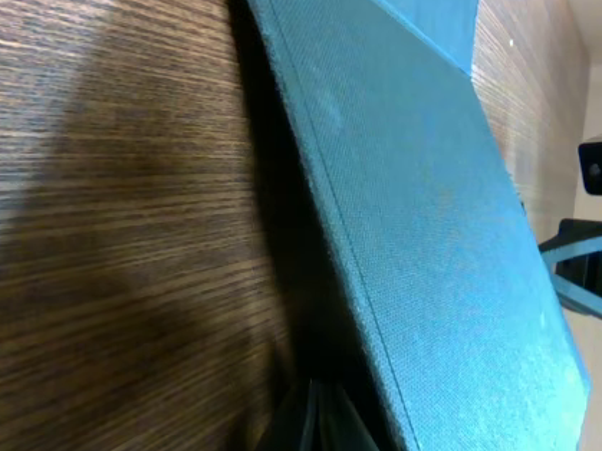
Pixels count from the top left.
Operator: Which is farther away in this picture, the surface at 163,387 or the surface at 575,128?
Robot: Checking the surface at 163,387 against the surface at 575,128, the farther from the camera turns out to be the surface at 575,128.
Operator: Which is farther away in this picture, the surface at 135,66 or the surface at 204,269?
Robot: Checking the surface at 135,66 against the surface at 204,269, the farther from the camera turns out to be the surface at 204,269.
